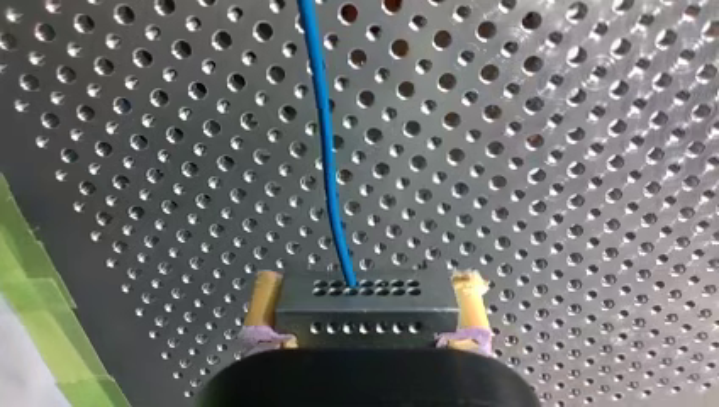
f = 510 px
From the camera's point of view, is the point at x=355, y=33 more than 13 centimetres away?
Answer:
yes
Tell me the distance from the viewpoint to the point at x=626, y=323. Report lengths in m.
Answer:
Approximately 0.326 metres.
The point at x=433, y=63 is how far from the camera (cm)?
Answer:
Roughly 24.1 centimetres.
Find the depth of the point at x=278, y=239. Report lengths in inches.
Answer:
Roughly 11.6 inches from the viewpoint.
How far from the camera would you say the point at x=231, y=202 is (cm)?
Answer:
Roughly 28.3 centimetres.
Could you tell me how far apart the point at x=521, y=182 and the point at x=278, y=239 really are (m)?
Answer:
The distance is about 0.139 metres.
